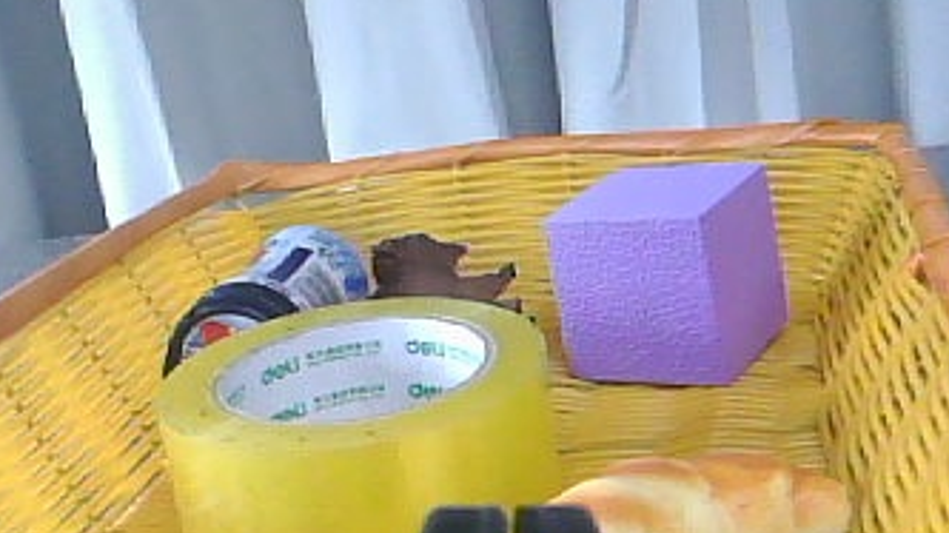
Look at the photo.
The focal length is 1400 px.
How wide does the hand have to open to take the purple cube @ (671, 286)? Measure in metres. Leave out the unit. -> 0.080
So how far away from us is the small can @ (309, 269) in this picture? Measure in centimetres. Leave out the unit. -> 50.8
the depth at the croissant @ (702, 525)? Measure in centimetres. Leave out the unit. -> 32.5
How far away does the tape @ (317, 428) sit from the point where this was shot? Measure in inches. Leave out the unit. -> 14.1
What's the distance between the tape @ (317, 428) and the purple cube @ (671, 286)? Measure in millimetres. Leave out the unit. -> 150
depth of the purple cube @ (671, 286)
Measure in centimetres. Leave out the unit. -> 46.1
